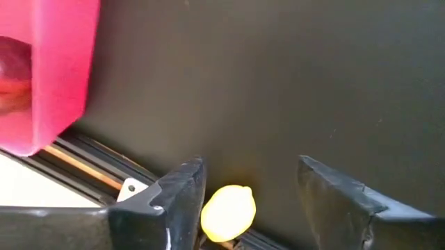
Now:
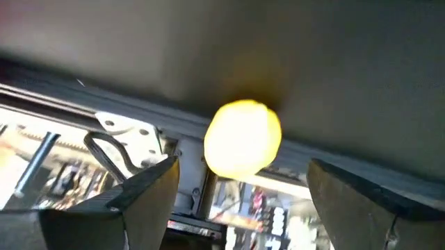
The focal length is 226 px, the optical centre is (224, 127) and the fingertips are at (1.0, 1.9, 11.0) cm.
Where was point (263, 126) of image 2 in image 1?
[247, 202]
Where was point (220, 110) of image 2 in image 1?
[218, 191]
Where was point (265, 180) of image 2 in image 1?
out of view
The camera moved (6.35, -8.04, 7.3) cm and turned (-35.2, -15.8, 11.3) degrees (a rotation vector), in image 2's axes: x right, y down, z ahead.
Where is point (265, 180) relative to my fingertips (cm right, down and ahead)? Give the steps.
Same point in image 1: out of view, so can't triangulate
Estimated depth ≈ 25.6 cm
Right of the camera = (x − centre x) × depth / focal length = (265 − 224) × 25.6 / 226 = 4.6 cm
Down from the camera = (y − centre y) × depth / focal length = (180 − 127) × 25.6 / 226 = 6.0 cm
Offset = (right, down, depth) − fingertips = (4.6, 6.0, 25.6) − (1.0, 1.9, 11.0) = (3.6, 4.1, 14.6) cm
Between the fingers? no
